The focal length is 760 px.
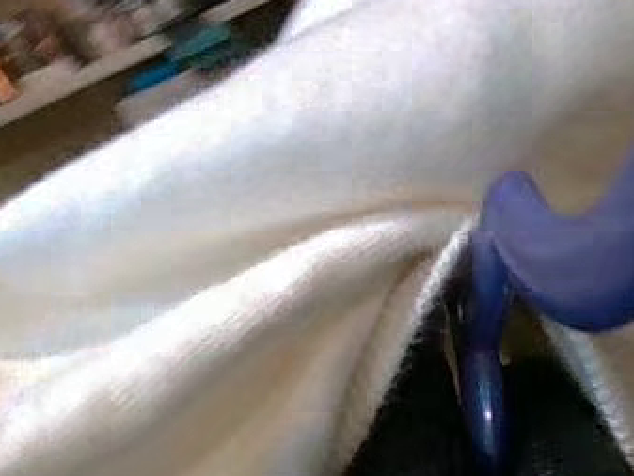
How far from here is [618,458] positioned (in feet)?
0.220

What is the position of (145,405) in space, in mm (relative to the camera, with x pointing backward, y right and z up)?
(-74, -16, -16)

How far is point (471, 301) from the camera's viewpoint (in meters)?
0.074

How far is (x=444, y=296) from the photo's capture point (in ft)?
0.266

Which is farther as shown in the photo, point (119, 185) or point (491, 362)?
point (119, 185)

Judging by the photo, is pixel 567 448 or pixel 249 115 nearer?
pixel 567 448

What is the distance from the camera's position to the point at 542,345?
2.84 inches

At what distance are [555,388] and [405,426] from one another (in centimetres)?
1.6

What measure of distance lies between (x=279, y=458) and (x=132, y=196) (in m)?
0.039

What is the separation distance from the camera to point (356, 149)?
0.289ft

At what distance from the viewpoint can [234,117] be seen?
95mm

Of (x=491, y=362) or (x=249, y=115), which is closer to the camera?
(x=491, y=362)

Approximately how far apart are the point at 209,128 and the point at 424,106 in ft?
0.087

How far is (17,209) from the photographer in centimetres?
10.0

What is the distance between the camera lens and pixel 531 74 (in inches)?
3.30

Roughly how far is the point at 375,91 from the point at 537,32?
0.019 meters

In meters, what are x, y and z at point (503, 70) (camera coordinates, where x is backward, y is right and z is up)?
(-0.084, 0.021, 0.018)

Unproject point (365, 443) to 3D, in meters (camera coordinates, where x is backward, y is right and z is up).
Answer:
(-0.068, 0.005, -0.019)

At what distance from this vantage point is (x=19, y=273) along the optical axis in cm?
9.9

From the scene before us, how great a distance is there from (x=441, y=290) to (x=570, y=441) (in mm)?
21
